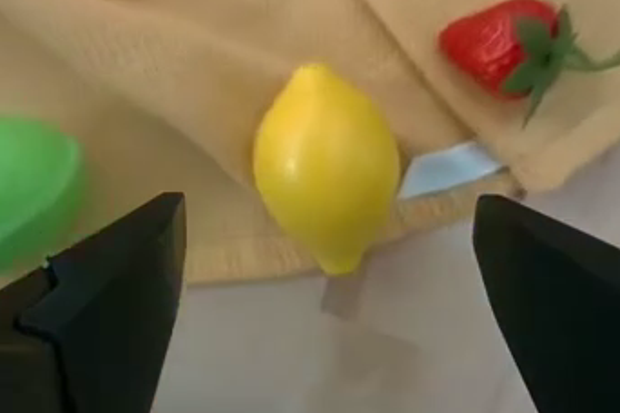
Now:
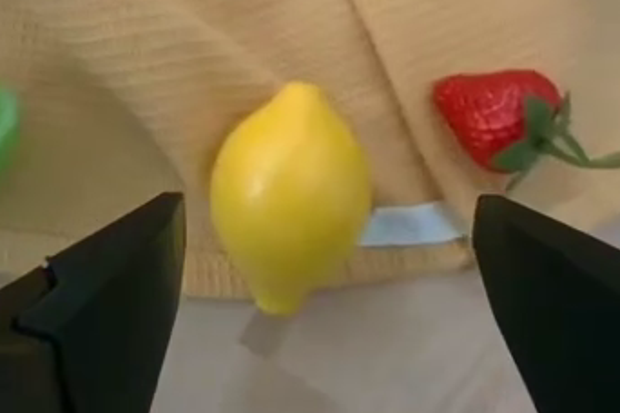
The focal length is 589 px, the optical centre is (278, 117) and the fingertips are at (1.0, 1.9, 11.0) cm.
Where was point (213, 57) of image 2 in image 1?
[230, 64]
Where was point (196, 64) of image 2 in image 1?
[217, 74]
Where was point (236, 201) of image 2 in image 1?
[278, 186]
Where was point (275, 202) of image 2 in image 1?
[311, 178]
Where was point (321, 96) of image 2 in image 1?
[329, 72]
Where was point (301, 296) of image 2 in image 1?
[361, 255]
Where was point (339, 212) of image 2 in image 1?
[372, 174]
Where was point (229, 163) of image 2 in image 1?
[264, 153]
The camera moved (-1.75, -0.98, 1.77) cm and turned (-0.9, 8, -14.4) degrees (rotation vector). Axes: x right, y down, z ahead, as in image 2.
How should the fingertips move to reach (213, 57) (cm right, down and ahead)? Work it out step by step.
Match in image 1: (230, 64)
Lens distortion: small
With the camera's turn undone = (230, 64) rotated by (0.9, -8, 14.4) degrees = (163, 33)
Shift in x = 163 − 213 = -50 px
Pixels from centre = 163 − 278 = -115 px
Depth = (focal length × move right − pixels from centre × move ahead) ÷ shift = (589 × (-1.75) − (-115) × 1.77) ÷ (-50) = (-1030.75 − (-203.55)) ÷ (-50) = -827.2 ÷ (-50) = 16.5 cm
Right of the camera = (x − centre x) × depth ÷ focal length = (213 − 278) × 16.5 ÷ 589 = -1.8 cm
Down from the camera = (y − centre y) × depth ÷ focal length = (57 − 117) × 16.5 ÷ 589 = -1.7 cm
Offset = (right, down, depth) − fingertips = (-1.8, -1.7, 16.5) − (1.0, 1.9, 11.0) = (-2.8, -3.6, 5.5) cm
Between the fingers? no
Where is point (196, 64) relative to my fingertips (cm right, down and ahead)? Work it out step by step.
Match in image 1: (217, 74)
Lens distortion: small
With the camera's turn undone = (217, 74) rotated by (0.9, -8, 14.4) degrees = (147, 39)
Shift in x = 147 − 196 = -49 px
Pixels from centre = 147 − 278 = -131 px
Depth = (focal length × move right − pixels from centre × move ahead) ÷ shift = (589 × (-1.75) − (-131) × 1.77) ÷ (-49) = (-1030.75 − (-231.87)) ÷ (-49) = -798.88 ÷ (-49) = 16.3 cm
Right of the camera = (x − centre x) × depth ÷ focal length = (196 − 278) × 16.3 ÷ 589 = -2.3 cm
Down from the camera = (y − centre y) × depth ÷ focal length = (64 − 117) × 16.3 ÷ 589 = -1.5 cm
Offset = (right, down, depth) − fingertips = (-2.3, -1.5, 16.3) − (1.0, 1.9, 11.0) = (-3.3, -3.4, 5.3) cm
Between the fingers? no
